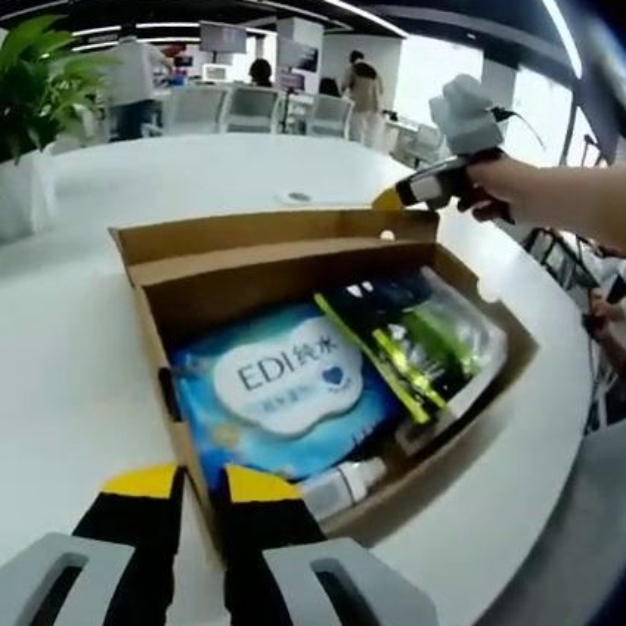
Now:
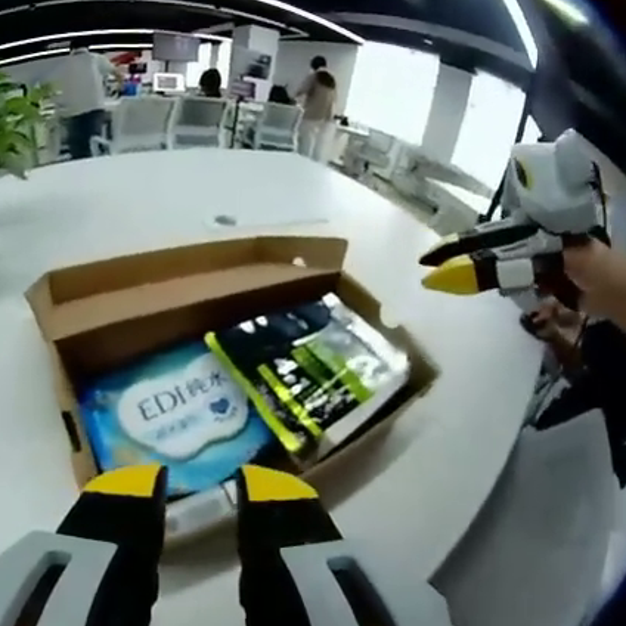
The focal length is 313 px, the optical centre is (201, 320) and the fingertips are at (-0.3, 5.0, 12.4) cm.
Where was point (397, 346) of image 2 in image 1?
[495, 322]
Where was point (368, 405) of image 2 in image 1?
[480, 379]
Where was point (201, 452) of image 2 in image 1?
[313, 428]
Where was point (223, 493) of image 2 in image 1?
[337, 478]
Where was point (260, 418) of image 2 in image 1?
[382, 388]
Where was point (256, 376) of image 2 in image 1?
[372, 341]
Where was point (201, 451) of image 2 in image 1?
[313, 427]
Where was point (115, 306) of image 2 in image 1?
[211, 260]
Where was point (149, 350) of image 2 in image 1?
[250, 311]
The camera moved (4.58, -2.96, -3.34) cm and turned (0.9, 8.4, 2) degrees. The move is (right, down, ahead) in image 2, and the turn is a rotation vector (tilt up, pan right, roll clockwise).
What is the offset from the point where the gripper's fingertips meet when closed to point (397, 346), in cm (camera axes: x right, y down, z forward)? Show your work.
Same point in image 1: (495, 322)
Lens distortion: too large to triangulate
Depth ≈ 26.2 cm
Right of the camera ≈ 19.2 cm
Down from the camera ≈ 2.5 cm
Offset = (right, down, depth) - fingertips = (19.2, 2.5, 26.2) - (-0.3, 5.0, 12.4) = (19.5, -2.5, 13.8) cm
Between the fingers? no
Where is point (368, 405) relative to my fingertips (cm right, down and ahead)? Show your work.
Same point in image 1: (480, 379)
Lens distortion: too large to triangulate
Depth ≈ 21.9 cm
Right of the camera ≈ 13.3 cm
Down from the camera ≈ 6.8 cm
Offset = (right, down, depth) - fingertips = (13.3, 6.8, 21.9) - (-0.3, 5.0, 12.4) = (13.6, 1.8, 9.5) cm
Between the fingers? no
